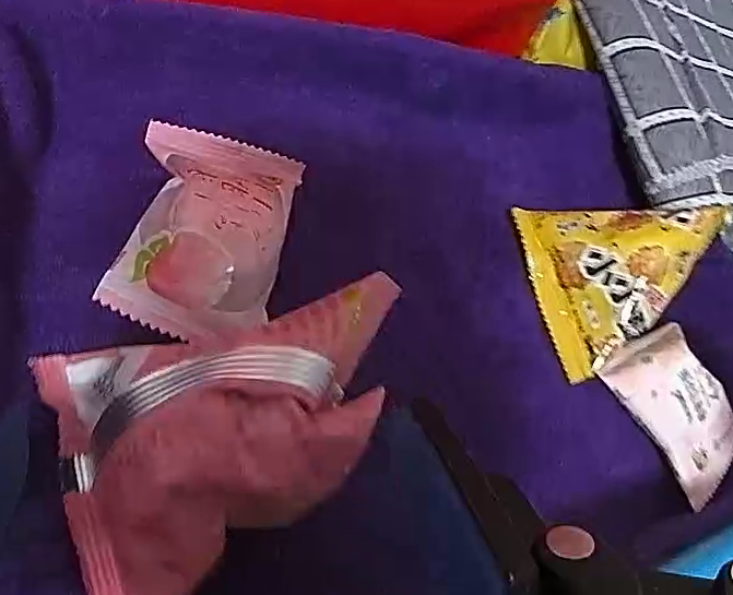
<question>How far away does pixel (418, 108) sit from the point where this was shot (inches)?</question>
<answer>Close to 10.6in.</answer>
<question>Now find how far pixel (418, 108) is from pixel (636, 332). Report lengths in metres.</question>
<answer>~0.126m</answer>
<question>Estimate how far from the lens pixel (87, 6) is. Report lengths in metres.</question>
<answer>Approximately 0.191m.</answer>
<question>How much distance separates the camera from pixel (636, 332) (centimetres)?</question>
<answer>The depth is 24.8cm.</answer>
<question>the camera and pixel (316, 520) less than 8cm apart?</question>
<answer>no</answer>
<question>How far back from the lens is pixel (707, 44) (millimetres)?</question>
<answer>Somewhere near 357mm.</answer>
